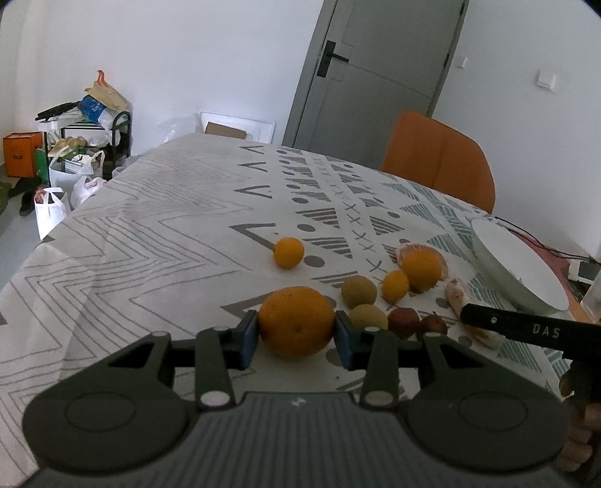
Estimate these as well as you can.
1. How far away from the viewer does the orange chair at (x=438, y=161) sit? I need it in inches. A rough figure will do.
32 inches
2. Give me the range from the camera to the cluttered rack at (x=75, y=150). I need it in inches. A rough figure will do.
46 inches
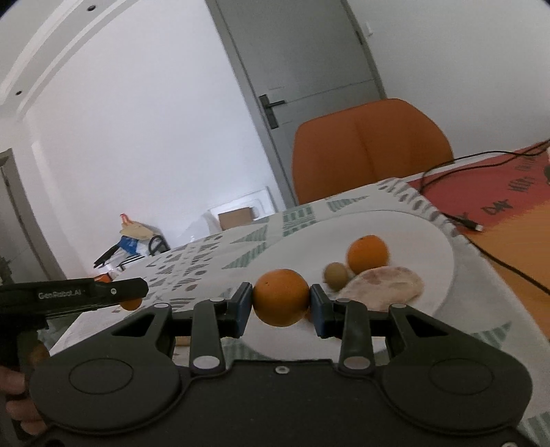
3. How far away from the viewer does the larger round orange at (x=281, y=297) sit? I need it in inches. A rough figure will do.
5 inches
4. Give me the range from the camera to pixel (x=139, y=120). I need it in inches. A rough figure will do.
62 inches
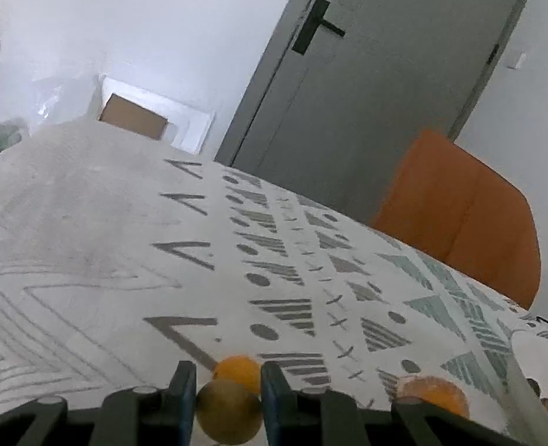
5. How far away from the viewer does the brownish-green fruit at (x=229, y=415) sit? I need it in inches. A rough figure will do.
5 inches
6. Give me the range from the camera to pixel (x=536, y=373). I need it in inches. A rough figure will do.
15 inches
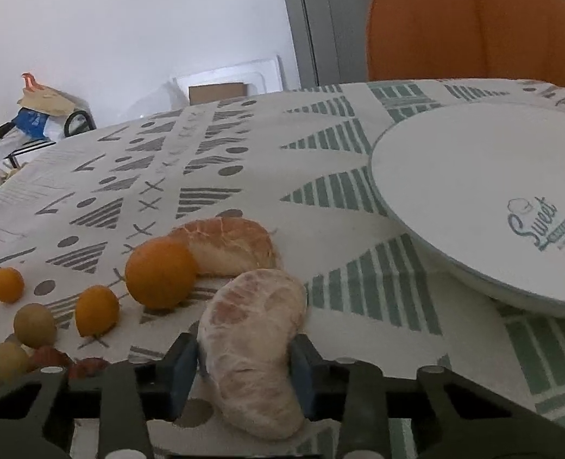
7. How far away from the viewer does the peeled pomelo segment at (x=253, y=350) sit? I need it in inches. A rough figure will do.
5 inches
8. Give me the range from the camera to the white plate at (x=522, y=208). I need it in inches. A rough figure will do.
9 inches
